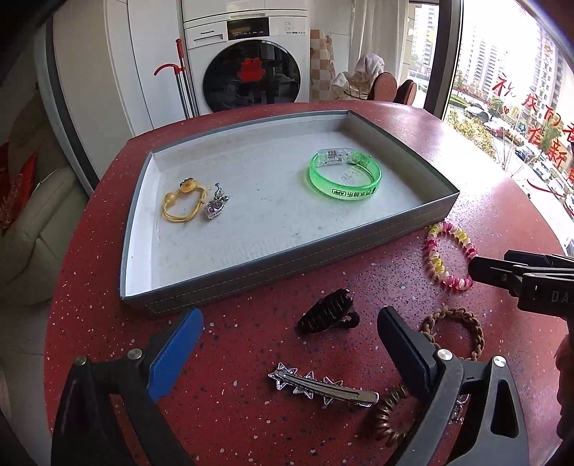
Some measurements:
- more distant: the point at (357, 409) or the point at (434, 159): the point at (434, 159)
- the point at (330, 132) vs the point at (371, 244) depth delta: 5.1 inches
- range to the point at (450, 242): 6.9 inches
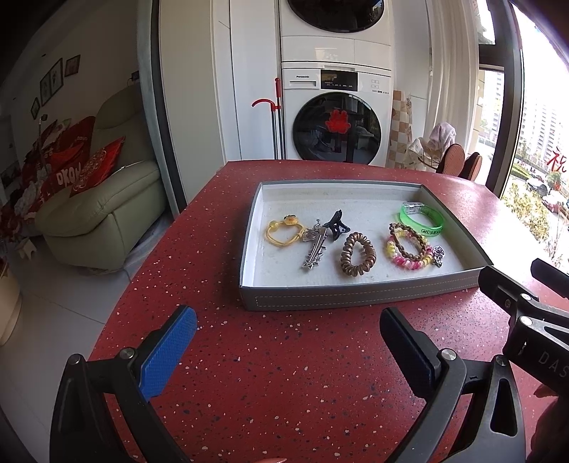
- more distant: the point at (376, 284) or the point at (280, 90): the point at (280, 90)
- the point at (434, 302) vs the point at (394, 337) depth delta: 4.1 inches
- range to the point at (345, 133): 42.4 inches
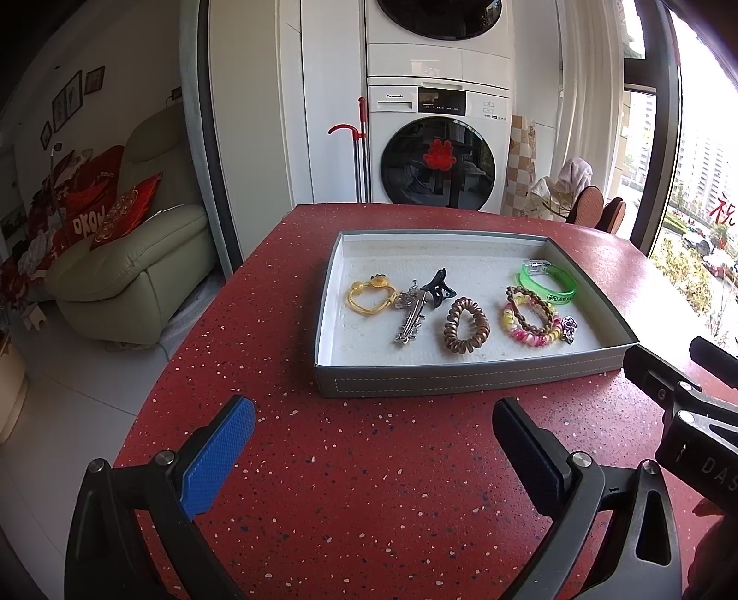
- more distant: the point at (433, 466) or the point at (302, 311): the point at (302, 311)
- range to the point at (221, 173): 33.6 inches
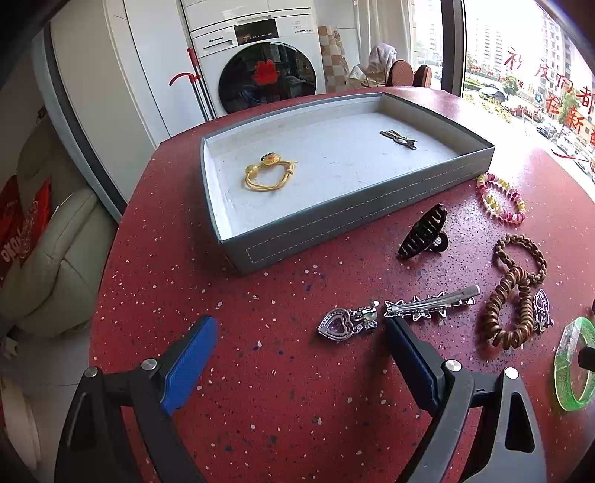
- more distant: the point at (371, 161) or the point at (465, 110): the point at (465, 110)
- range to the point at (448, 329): 4.4 inches
